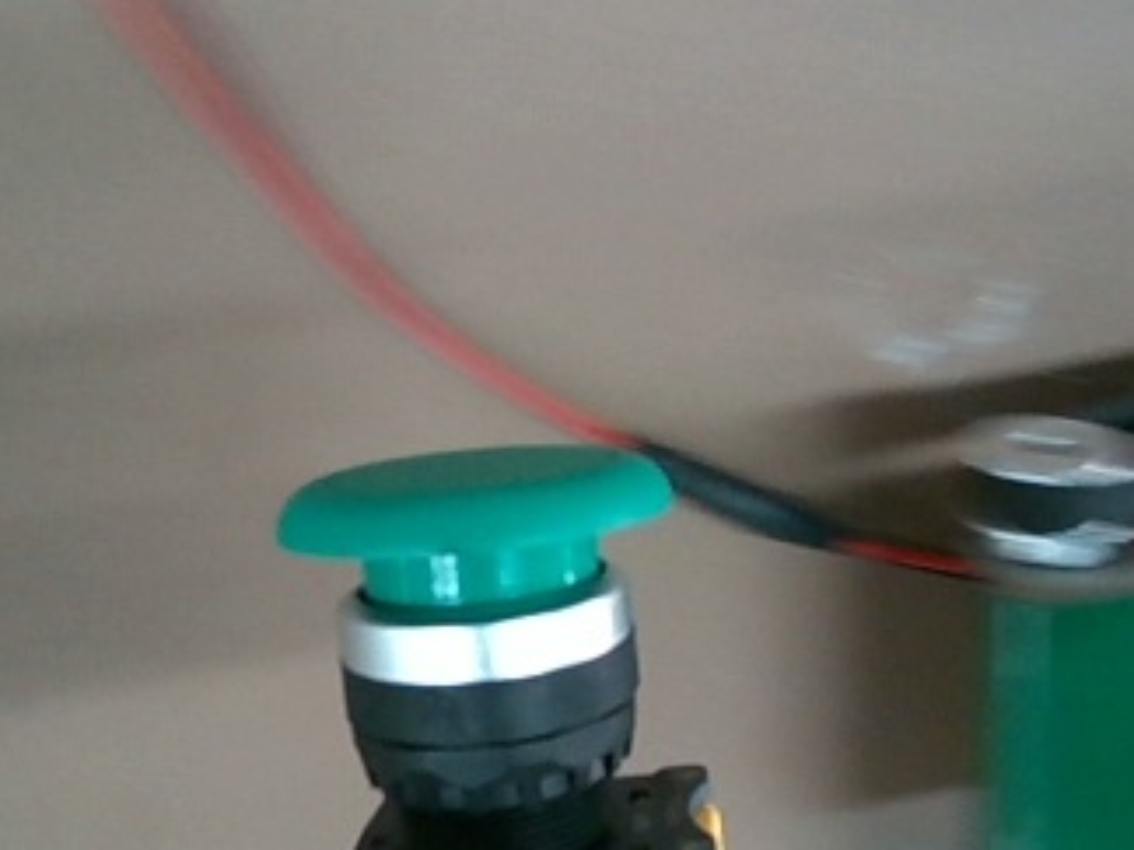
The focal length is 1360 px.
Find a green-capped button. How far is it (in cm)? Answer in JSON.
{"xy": [477, 533], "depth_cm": 13.0}
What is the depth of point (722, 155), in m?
0.283
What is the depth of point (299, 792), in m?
0.321
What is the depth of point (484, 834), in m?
0.134
